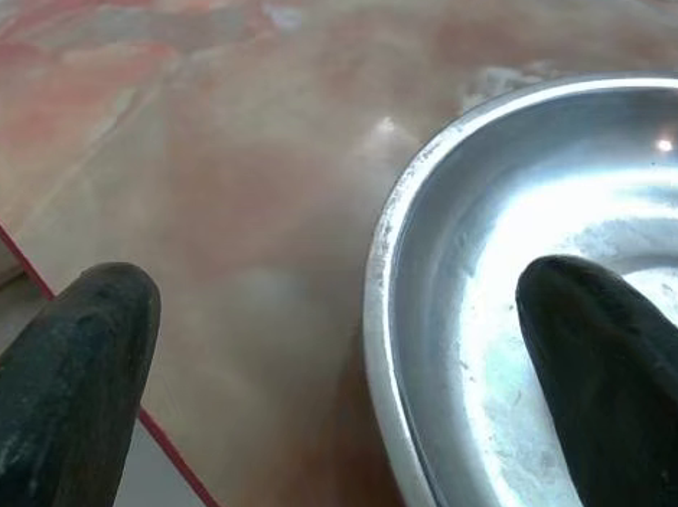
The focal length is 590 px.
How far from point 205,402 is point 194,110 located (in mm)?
117

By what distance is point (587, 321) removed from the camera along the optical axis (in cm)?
8.3

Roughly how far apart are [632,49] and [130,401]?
0.878 feet

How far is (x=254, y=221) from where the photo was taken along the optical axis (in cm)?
18.1

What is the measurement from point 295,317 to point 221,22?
156mm

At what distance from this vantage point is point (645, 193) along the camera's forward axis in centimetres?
18.9

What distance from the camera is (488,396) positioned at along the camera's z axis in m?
0.14

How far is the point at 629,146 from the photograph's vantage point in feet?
0.61

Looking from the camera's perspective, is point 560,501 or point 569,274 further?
point 560,501

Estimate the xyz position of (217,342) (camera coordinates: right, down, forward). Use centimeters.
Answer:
(-3.2, 2.4, 15.3)

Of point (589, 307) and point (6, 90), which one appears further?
point (6, 90)

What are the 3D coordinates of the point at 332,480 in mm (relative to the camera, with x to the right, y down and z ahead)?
(-2, 52, 133)

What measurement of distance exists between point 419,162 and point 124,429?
0.11 meters

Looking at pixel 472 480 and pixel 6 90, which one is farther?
pixel 6 90

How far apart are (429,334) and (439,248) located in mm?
25

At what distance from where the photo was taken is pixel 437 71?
0.24 meters

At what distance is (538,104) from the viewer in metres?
0.17

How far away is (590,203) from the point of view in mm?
184

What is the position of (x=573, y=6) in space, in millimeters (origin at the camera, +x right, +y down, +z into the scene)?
(113, -119, 286)

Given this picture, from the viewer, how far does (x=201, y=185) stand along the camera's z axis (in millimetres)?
190

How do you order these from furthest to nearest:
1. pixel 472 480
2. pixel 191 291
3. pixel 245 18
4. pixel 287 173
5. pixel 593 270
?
1. pixel 245 18
2. pixel 287 173
3. pixel 191 291
4. pixel 472 480
5. pixel 593 270

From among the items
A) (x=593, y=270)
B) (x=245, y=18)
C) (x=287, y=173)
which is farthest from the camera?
(x=245, y=18)

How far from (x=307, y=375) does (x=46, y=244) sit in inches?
3.48
